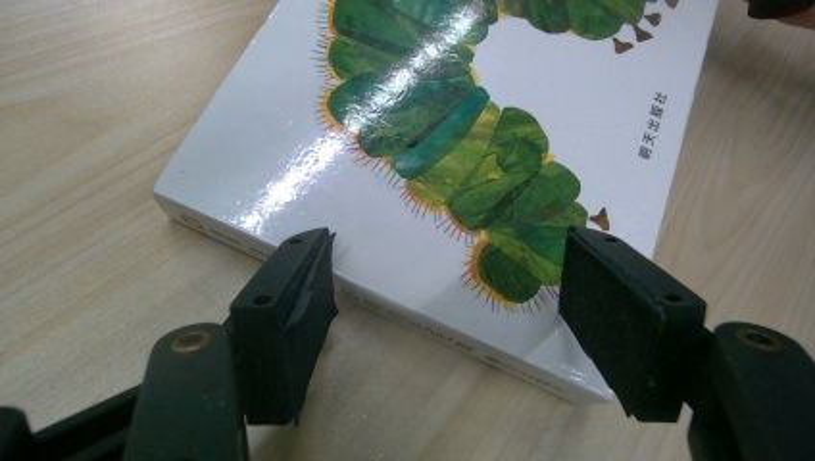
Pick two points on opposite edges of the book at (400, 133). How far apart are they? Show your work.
True size ≈ 12.7 cm
Opposite edges: (223, 84), (664, 207)
Size in the image = √((664 − 223)² + (207 − 84)²) = 458 px
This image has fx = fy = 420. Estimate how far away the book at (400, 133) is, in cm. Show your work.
Depth = focal length × true size ÷ size in the image = 420 × 12.7 ÷ 458 = 11.6 cm
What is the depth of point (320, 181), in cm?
9.9
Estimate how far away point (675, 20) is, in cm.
16.3
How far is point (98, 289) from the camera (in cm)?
10.4
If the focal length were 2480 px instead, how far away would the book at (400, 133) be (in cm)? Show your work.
Depth = focal length × true size ÷ size in the image = 2480 × 12.7 ÷ 458 = 68.8 cm
